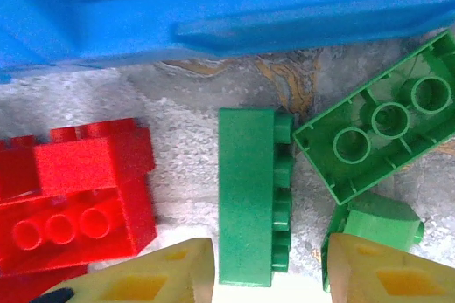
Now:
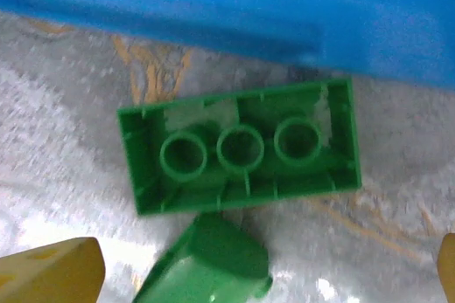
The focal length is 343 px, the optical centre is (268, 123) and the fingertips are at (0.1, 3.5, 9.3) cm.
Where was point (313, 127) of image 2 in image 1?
[438, 79]
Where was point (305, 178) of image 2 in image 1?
[450, 122]
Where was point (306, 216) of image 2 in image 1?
[448, 164]
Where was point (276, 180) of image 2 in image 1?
[425, 134]
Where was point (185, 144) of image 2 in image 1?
[347, 134]
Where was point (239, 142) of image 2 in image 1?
[385, 117]
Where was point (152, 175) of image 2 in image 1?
[326, 170]
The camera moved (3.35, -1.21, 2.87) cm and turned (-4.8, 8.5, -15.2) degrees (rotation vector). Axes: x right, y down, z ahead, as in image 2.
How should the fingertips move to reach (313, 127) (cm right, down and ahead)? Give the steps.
Same point in image 1: (438, 79)
Lens distortion: small
Corrected for the turn = (438, 79) rotated by (4.8, -8.5, 15.2) degrees = (389, 91)
Parallax in x = 389 - 313 = 76 px
Pixels from centre = 389 - 268 = 121 px
Depth = (focal length · move right - pixels from centre · move ahead) / parallax = (343 · 3.35 - 121 · 2.87) / 76 = (1149.05 - 347.27) / 76 = 801.78 / 76 = 10.5 cm
Right of the camera = (x - centre x) · depth / focal length = (313 - 268) · 10.5 / 343 = 1.4 cm
Down from the camera = (y - centre y) · depth / focal length = (127 - 123) · 10.5 / 343 = 0.1 cm
From the fingertips = (right, down, depth) - fingertips = (1.4, 0.1, 10.5) - (0.1, 3.5, 9.3) = (1.3, -3.4, 1.2) cm
Would the fingertips close on that exact spot? no
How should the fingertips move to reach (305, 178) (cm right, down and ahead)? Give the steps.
Same point in image 1: (450, 122)
Lens distortion: small
Corrected for the turn = (450, 122) rotated by (4.8, -8.5, 15.2) degrees = (387, 133)
Parallax in x = 387 - 305 = 82 px
Pixels from centre = 387 - 268 = 119 px
Depth = (focal length · move right - pixels from centre · move ahead) / parallax = (343 · 3.35 - 119 · 2.87) / 82 = (1149.05 - 341.53) / 82 = 807.52 / 82 = 9.8 cm
Right of the camera = (x - centre x) · depth / focal length = (305 - 268) · 9.8 / 343 = 1.1 cm
Down from the camera = (y - centre y) · depth / focal length = (178 - 123) · 9.8 / 343 = 1.6 cm
From the fingertips = (right, down, depth) - fingertips = (1.1, 1.6, 9.8) - (0.1, 3.5, 9.3) = (1.0, -1.9, 0.5) cm
Would the fingertips close on that exact spot? maybe
